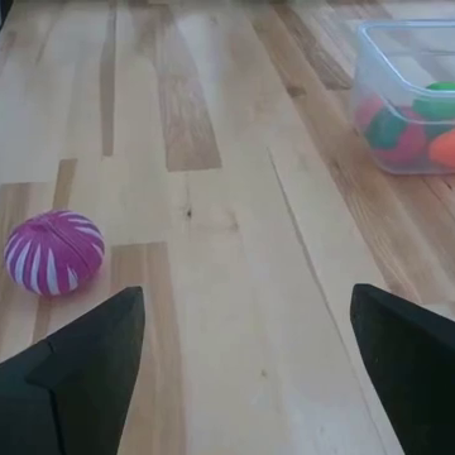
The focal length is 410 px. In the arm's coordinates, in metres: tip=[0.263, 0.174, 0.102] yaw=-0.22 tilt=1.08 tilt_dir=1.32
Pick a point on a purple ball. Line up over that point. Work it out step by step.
Purple ball: pixel (54, 245)
Going straight down, the gripper lands at: (219, 434)
Error right in the picture ≈ -0.093 m
Error up in the picture ≈ 0.086 m
Picture right, in the arm's axes = (cos(yaw), sin(yaw)) = (cos(-0.22), sin(-0.22)) = (0.976, -0.218)
Picture up, in the arm's axes = (-sin(yaw), cos(yaw)) = (0.218, 0.976)
Move = error right × picture right + error up × picture up = -0.093 × (0.976, -0.218) + 0.086 × (0.218, 0.976) = (-0.072, 0.104) m
Goal = tip + move = (0.263, 0.174) + (-0.072, 0.104) = (0.191, 0.278) m
Length of the move = √((-0.072)² + 0.104²) = 0.126 m
Already lined up (within 0.02 m)? 0.126 ≥ 0.02, so no
